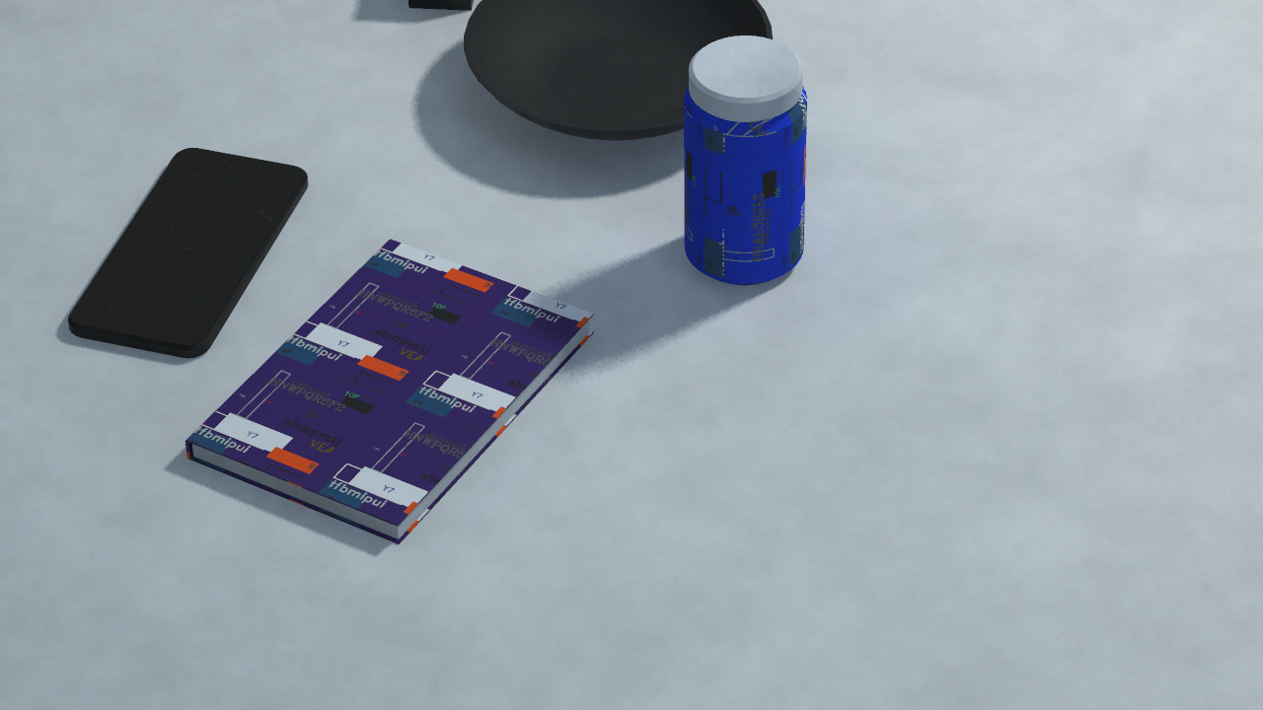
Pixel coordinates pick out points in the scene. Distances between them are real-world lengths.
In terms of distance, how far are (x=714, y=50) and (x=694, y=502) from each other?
236mm

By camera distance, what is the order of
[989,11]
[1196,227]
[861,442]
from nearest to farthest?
[861,442]
[1196,227]
[989,11]

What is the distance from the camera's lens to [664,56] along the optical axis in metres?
2.06

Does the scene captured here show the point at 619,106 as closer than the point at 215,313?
No

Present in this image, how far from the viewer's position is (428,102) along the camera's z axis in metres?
2.04

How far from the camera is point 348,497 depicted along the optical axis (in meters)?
1.77

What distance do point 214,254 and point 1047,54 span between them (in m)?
0.48

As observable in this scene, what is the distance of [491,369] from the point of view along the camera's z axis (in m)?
1.84

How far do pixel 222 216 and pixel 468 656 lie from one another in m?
0.35

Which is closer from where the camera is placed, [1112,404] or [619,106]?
[1112,404]

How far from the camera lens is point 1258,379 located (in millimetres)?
1850

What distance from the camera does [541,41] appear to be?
2.06 metres

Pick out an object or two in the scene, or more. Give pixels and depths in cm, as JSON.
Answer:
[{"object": "jar", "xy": [744, 160], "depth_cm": 185.1}, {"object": "book", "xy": [391, 390], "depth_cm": 183.3}]

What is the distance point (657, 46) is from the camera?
206.6cm

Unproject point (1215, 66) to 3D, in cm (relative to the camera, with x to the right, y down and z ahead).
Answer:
(32.2, -15.9, 205.2)

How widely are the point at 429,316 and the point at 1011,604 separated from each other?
34.3cm

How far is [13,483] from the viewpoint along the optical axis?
1.80 m

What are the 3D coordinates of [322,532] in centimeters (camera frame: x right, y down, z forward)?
(-14.8, 8.5, 177.3)
